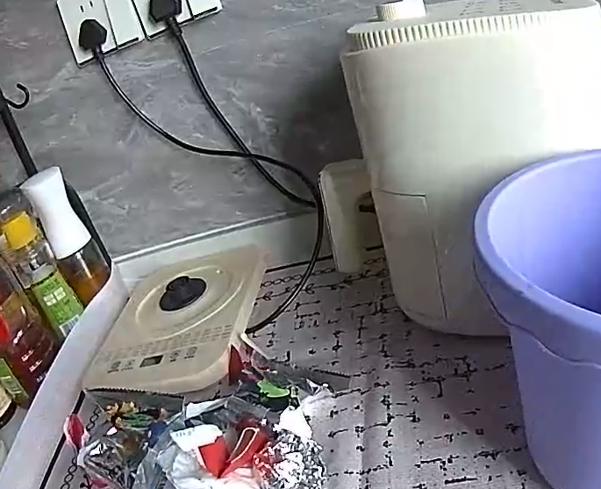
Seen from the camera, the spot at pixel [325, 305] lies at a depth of 541 millimeters.
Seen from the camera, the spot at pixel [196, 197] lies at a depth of 644 millimeters.
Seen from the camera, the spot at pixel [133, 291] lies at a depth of 686 millimeters.
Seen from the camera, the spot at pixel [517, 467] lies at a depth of 307 millimeters.
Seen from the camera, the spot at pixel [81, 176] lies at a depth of 643 millimeters.
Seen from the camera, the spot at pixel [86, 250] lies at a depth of 628 millimeters.
